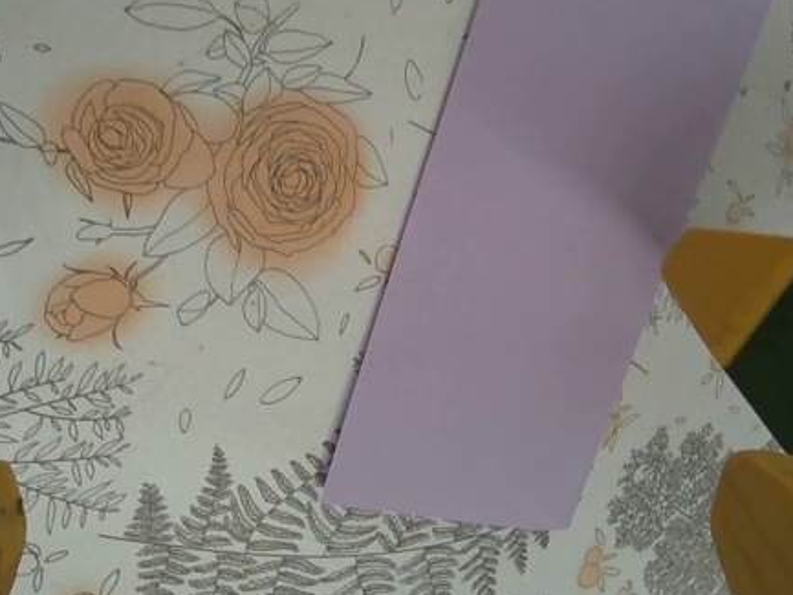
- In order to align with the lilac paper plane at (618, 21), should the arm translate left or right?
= right
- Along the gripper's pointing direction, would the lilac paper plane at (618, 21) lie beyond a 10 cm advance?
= Yes
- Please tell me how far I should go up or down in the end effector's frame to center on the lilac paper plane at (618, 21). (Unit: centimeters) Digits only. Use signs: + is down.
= -3.2
